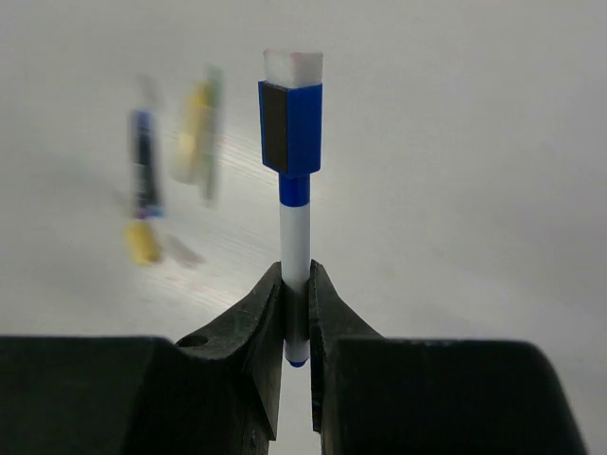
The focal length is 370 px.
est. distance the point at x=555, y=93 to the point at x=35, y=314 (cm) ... 59.1
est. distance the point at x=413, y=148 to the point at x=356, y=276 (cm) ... 13.3
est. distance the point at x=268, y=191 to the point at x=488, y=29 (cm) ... 25.8
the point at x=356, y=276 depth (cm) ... 35.6
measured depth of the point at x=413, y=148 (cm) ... 35.2
